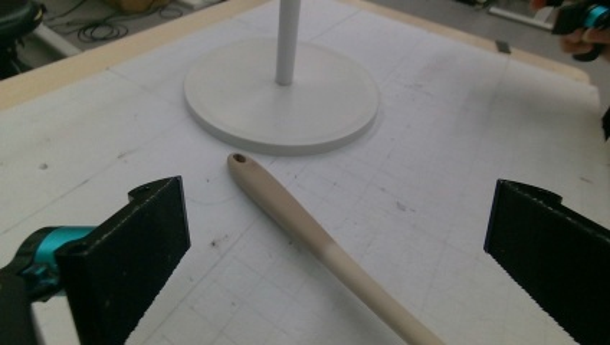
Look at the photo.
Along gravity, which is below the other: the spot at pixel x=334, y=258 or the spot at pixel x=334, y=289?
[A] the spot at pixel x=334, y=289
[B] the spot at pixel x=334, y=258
A
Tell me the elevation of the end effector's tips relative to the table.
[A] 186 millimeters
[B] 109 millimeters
B
